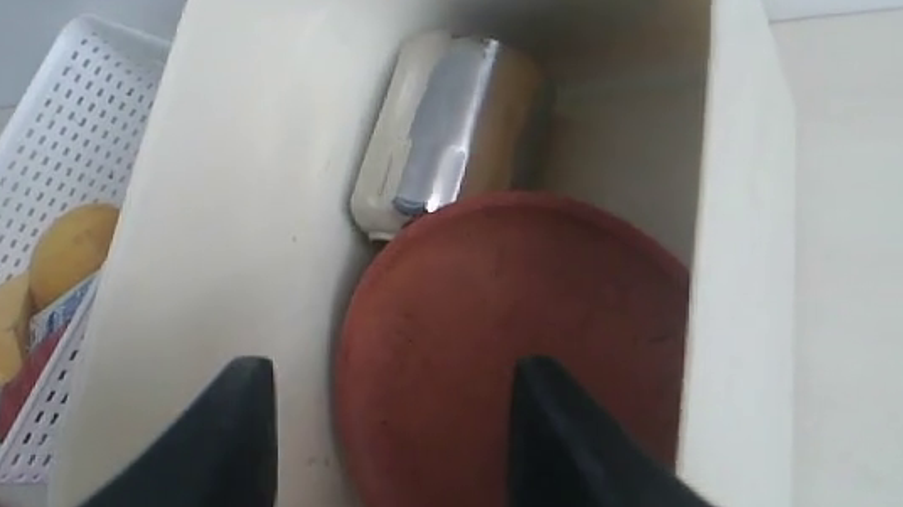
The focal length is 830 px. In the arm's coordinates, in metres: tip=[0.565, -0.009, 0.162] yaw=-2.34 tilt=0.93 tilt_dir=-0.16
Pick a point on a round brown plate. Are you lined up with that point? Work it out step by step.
Round brown plate: pixel (464, 352)
Spot straight below the gripper: (748, 473)
Error right in the picture ≈ -0.078 m
Error up in the picture ≈ 0.039 m
Picture right, in the arm's axes = (cos(yaw), sin(yaw)) = (cos(-2.34), sin(-2.34)) = (-0.696, -0.718)
Picture up, in the arm's axes = (-sin(yaw), cos(yaw)) = (0.718, -0.696)
Move = error right * picture right + error up * picture up = -0.078 * (-0.696, -0.718) + 0.039 * (0.718, -0.696) = (0.082, 0.029) m
Target = tip + move = (0.565, -0.009) + (0.082, 0.029) = (0.647, 0.020) m
Length of the move = sqrt(0.082^2 + 0.029^2) = 0.087 m
Lined up (within 0.02 m)? 0.087 >= 0.02, so no
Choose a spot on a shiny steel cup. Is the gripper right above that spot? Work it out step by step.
Shiny steel cup: pixel (445, 138)
Spot straight below the gripper: (748, 473)
Error right in the picture ≈ -0.075 m
Error up in the picture ≈ 0.114 m
Picture right, in the arm's axes = (cos(yaw), sin(yaw)) = (cos(-2.34), sin(-2.34)) = (-0.696, -0.718)
Picture up, in the arm's axes = (-sin(yaw), cos(yaw)) = (0.718, -0.696)
Move = error right * picture right + error up * picture up = -0.075 * (-0.696, -0.718) + 0.114 * (0.718, -0.696) = (0.134, -0.025) m
Target = tip + move = (0.565, -0.009) + (0.134, -0.025) = (0.699, -0.034) m
Length of the move = sqrt(0.134^2 + (-0.025)^2) = 0.136 m
Lined up (within 0.02 m)? 0.136 >= 0.02, so no
